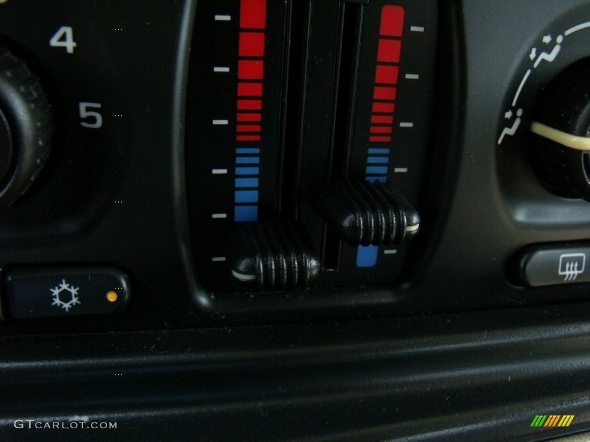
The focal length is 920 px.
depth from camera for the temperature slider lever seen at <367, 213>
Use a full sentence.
Measured from the camera, the temperature slider lever seen at <367, 213> is 194mm away.

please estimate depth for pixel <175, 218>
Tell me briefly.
From the lens, pixel <175, 218> is about 195mm away.

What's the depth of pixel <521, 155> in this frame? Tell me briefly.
From the viewpoint of this photo, pixel <521, 155> is 215mm away.

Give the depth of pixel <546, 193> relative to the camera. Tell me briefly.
The estimated depth of pixel <546, 193> from the camera is 221mm.

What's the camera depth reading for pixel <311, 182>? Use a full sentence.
The distance between the camera and pixel <311, 182> comes out to 206mm.

